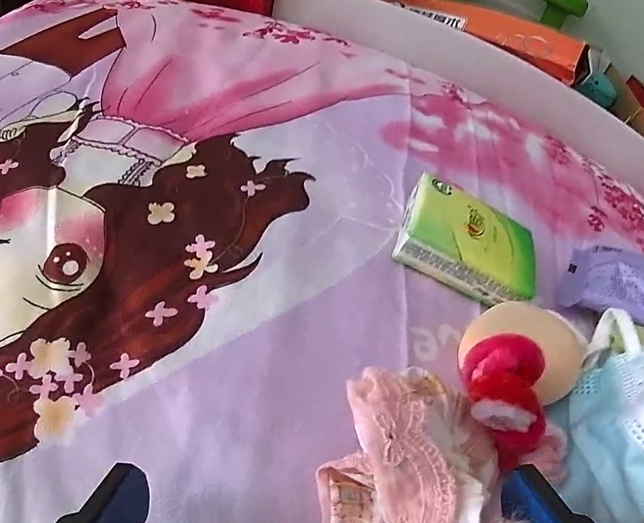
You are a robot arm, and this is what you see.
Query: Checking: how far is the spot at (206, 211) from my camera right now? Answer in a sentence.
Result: Measured from the camera, the spot at (206, 211) is 18.5 cm away.
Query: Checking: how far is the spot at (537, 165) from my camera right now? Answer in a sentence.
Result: Measured from the camera, the spot at (537, 165) is 28.6 cm away.
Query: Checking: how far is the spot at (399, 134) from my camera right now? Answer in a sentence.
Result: Measured from the camera, the spot at (399, 134) is 25.7 cm away.
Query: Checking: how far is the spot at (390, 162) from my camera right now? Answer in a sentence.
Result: Measured from the camera, the spot at (390, 162) is 23.6 cm away.
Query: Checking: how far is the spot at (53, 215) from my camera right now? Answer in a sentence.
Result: Measured from the camera, the spot at (53, 215) is 16.6 cm away.
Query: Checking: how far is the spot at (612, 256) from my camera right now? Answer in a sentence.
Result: Measured from the camera, the spot at (612, 256) is 20.1 cm away.
